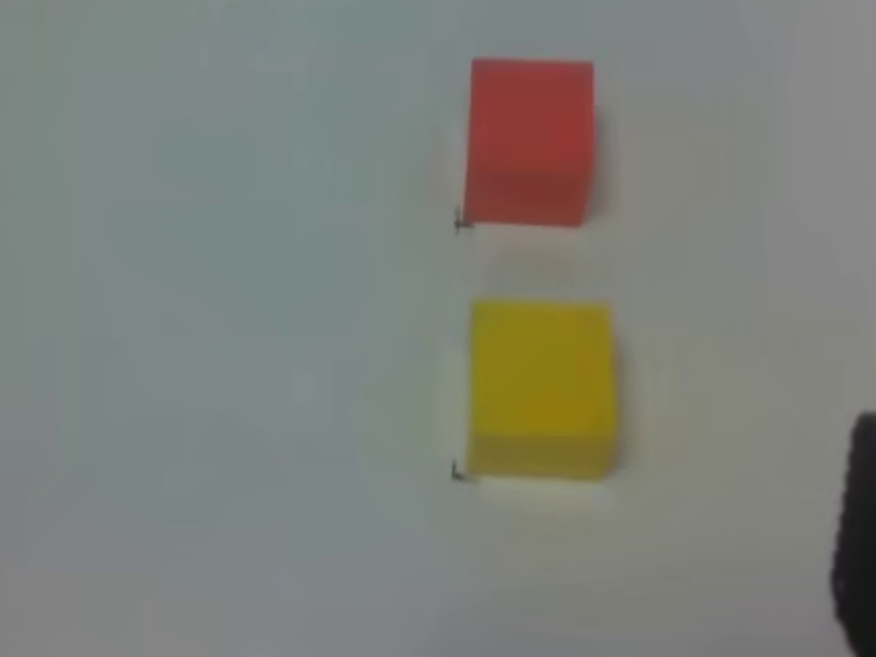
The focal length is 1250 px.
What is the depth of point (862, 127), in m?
0.44
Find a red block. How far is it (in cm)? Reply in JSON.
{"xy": [529, 110], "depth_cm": 40.5}
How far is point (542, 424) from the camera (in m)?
0.35
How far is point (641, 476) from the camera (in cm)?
37.8
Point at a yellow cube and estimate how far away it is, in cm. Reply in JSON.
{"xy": [544, 414], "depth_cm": 35.4}
